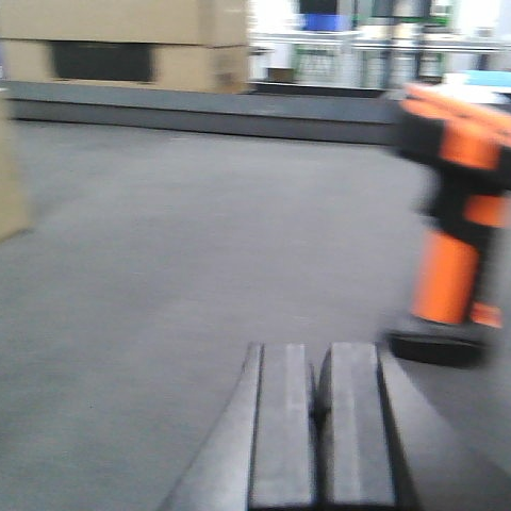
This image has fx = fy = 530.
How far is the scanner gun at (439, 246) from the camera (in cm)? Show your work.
Real size ≈ 17.8 cm
Edge pixels: (406, 359), (481, 104)
Size in pixels = √((481 - 406)² + (359 - 104)²) = 266 px
Distance from the camera = focal length × real size / size in pixels = 530 × 17.8 / 266 = 35.5 cm
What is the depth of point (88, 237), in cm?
56.9
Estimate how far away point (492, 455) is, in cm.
29.8
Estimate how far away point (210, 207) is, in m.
0.664
